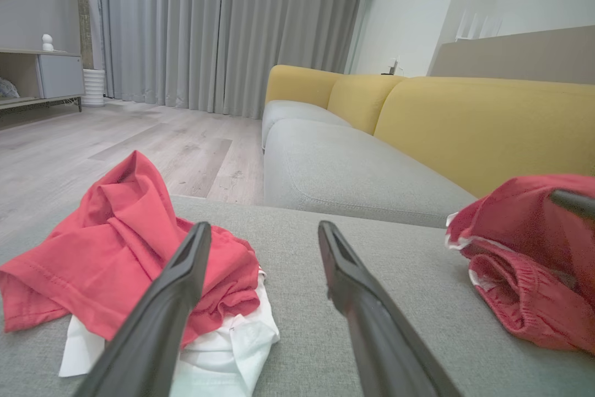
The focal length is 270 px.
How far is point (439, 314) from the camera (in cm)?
24.6
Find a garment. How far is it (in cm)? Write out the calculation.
Location: (539, 251)
Endpoints: (531, 176), (531, 341)
Apparent size = 341 - 176 = 165 px
Actual size: about 14.5 cm
Distance = focal length * actual size / apparent size = 270 * 14.5 / 165 = 23.7 cm
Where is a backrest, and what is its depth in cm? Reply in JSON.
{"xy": [492, 130], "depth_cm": 76.7}
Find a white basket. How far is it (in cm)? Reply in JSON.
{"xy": [93, 76], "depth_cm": 263.8}
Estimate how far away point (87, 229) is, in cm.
23.2
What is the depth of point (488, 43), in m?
1.186
